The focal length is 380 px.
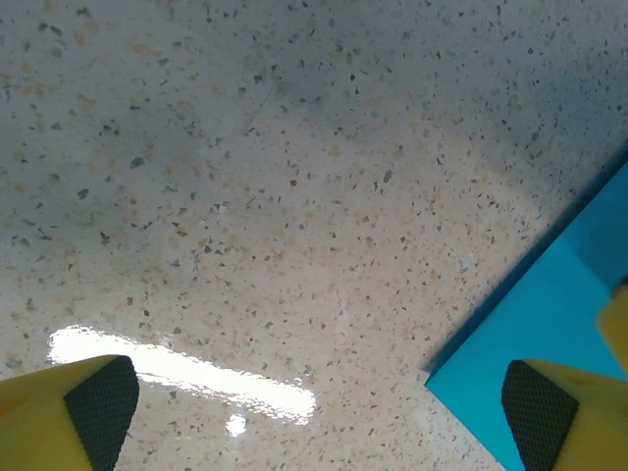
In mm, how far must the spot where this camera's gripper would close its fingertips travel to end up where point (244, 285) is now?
62

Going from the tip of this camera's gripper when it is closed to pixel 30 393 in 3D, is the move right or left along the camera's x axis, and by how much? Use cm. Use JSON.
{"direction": "left", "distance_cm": 5.4}

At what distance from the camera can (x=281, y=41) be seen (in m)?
0.131

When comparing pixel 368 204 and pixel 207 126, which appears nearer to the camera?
pixel 207 126

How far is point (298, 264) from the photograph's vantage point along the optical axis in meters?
0.153

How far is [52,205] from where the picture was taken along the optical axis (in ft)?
0.382

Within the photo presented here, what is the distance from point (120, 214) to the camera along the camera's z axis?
0.124m

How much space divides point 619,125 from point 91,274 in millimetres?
264

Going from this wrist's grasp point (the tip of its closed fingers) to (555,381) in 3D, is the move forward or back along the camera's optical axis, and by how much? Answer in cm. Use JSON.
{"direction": "back", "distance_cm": 1.9}

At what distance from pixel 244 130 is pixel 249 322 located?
73 millimetres

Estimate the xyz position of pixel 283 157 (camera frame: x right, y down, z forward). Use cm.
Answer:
(-1.1, -2.8, 14.1)

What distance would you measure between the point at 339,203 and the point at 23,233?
0.107 metres

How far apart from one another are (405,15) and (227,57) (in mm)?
72

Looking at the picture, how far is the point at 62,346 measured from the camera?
0.414 feet

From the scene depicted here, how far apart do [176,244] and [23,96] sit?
61 millimetres

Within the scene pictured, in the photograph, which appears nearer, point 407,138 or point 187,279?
point 187,279

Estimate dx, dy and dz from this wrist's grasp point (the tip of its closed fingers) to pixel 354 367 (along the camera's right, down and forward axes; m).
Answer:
(0.017, 0.026, 0.082)

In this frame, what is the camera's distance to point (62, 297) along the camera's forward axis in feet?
0.404

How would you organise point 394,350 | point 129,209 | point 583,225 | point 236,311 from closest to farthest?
point 129,209 < point 236,311 < point 394,350 < point 583,225

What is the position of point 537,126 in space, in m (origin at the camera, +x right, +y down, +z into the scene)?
(0.109, -0.053, 0.184)

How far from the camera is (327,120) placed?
5.67 inches

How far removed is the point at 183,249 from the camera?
0.134 m

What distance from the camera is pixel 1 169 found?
4.33 inches

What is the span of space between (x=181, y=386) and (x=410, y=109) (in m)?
0.142

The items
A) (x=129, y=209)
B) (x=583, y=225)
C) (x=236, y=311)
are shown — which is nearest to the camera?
(x=129, y=209)

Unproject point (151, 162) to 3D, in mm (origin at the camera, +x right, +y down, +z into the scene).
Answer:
(-53, -24, 125)
